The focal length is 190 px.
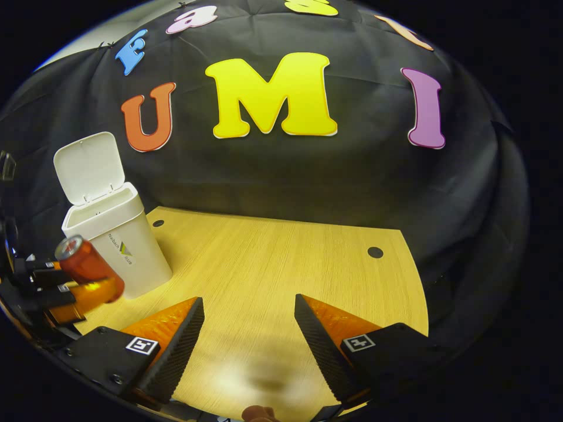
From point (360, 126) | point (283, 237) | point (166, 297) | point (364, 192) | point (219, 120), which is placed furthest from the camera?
point (283, 237)

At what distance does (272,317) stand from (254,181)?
43.5cm

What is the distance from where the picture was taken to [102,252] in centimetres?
24.2

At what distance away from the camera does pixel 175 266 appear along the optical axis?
45.9 cm

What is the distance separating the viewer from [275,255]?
520mm

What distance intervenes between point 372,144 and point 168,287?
0.69 metres

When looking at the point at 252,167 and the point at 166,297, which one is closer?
the point at 166,297

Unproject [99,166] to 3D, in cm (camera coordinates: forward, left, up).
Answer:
(30.7, 47.0, 14.6)

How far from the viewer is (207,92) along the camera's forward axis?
1.394ft

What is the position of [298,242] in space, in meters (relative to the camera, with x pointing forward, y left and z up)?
(0.571, -0.055, -0.110)

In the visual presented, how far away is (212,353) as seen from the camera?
251 millimetres

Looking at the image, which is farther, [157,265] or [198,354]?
[157,265]

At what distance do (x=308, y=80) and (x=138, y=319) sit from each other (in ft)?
2.63

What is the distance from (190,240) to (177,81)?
0.64m

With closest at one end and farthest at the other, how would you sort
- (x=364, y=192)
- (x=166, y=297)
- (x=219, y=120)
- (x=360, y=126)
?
(x=166, y=297)
(x=360, y=126)
(x=219, y=120)
(x=364, y=192)

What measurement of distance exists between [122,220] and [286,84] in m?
0.52

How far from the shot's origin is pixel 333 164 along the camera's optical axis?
0.49 meters

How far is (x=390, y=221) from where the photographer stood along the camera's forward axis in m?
0.58

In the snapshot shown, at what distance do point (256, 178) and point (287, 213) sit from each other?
6.78 inches

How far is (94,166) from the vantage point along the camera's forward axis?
29.3 centimetres

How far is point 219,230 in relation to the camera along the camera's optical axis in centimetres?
62.7

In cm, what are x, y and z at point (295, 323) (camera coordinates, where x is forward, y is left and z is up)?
(33.2, -4.1, -26.5)

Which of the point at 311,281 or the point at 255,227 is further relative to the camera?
the point at 255,227
